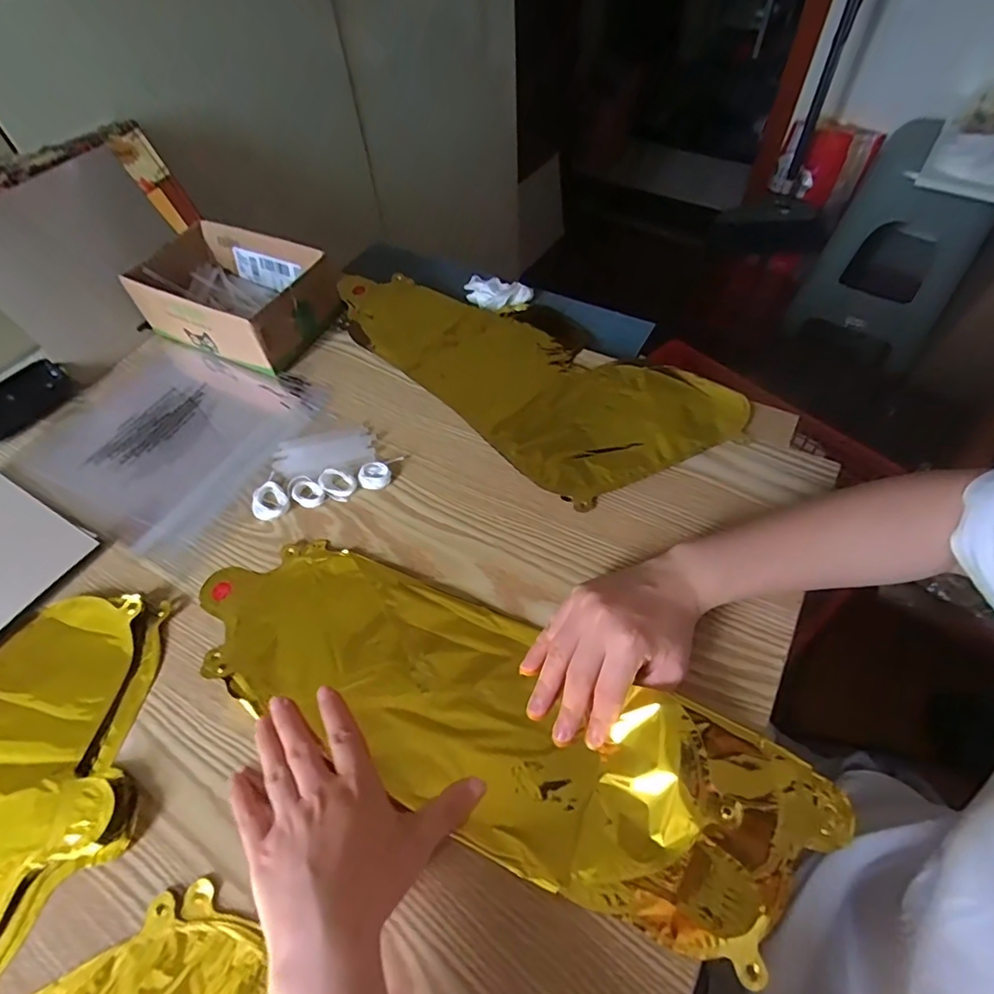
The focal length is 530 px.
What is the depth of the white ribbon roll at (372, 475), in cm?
46.8
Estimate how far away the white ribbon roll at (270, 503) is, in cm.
45.8
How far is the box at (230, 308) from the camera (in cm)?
59.4
